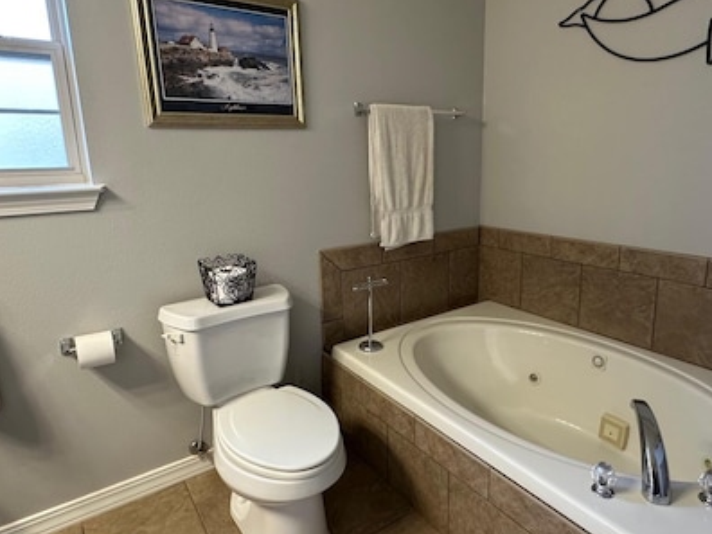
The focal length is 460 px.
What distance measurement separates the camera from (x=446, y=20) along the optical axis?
210 cm

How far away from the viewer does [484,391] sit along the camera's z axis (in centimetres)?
210

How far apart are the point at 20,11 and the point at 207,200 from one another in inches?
30.5

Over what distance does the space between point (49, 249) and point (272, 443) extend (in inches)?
36.8

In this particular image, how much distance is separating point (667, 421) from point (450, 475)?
33.3 inches

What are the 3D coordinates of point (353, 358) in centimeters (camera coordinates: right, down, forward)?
(0, 37, 191)

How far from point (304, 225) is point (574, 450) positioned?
1.42 m

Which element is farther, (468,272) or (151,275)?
(468,272)

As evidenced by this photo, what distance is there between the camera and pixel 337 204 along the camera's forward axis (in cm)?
201

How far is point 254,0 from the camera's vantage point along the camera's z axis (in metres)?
1.66

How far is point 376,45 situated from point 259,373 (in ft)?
4.69

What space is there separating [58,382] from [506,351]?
5.78 feet

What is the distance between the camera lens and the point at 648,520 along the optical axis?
3.30 ft

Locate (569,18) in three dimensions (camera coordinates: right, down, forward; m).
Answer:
(0.92, -1.07, 1.85)

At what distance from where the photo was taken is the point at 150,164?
163 cm

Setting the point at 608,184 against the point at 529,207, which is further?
the point at 529,207

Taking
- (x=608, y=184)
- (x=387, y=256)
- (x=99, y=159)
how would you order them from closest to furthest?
1. (x=99, y=159)
2. (x=608, y=184)
3. (x=387, y=256)

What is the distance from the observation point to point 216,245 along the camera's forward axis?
71.1 inches

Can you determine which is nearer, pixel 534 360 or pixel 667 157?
pixel 667 157

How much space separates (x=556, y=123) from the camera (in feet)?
6.52

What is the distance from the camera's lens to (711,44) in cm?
144

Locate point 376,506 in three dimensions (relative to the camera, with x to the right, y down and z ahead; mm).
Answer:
(89, 879, 1735)

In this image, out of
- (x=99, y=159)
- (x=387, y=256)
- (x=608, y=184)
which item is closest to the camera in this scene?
(x=99, y=159)
